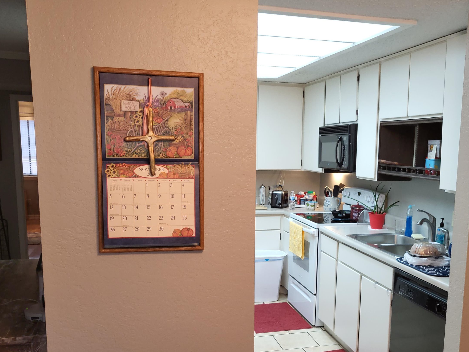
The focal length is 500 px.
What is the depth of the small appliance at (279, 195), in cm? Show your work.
Edge pixels: (279, 185), (279, 208)
Real size ≈ 24.6 cm
Size in the image = 208 − 185 = 23 px
Depth = focal length × real size / size in the image = 500 × 24.6 / 23 = 534.8 cm
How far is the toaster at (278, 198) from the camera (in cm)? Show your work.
Edge pixels: (279, 188), (279, 208)
Real size ≈ 21.2 cm
Size in the image = 208 − 188 = 20 px
Depth = focal length × real size / size in the image = 500 × 21.2 / 20 = 530.0 cm
